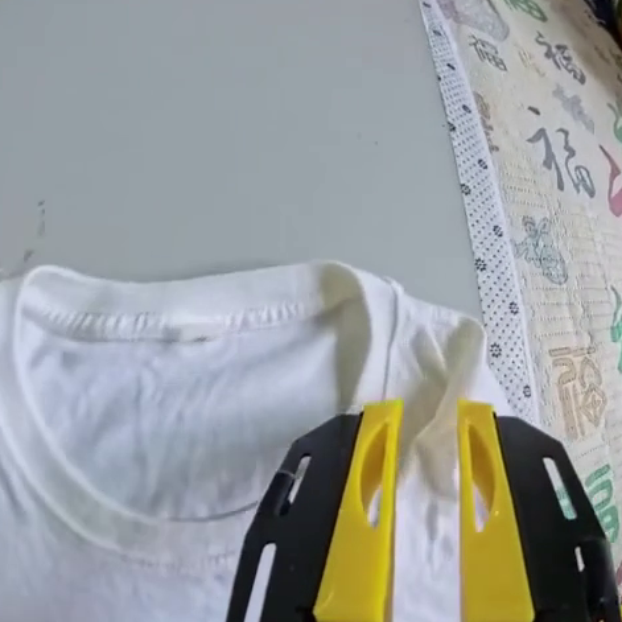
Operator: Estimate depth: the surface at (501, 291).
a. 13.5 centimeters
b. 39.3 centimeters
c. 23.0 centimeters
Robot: c
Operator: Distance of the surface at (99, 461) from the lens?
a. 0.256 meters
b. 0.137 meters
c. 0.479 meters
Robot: b
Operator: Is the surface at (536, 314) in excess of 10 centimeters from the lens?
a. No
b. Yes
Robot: b
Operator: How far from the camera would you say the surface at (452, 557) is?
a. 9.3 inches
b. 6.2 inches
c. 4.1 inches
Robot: b
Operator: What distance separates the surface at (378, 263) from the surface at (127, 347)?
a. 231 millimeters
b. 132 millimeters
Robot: b
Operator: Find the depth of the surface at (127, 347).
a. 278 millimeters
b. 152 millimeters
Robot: b
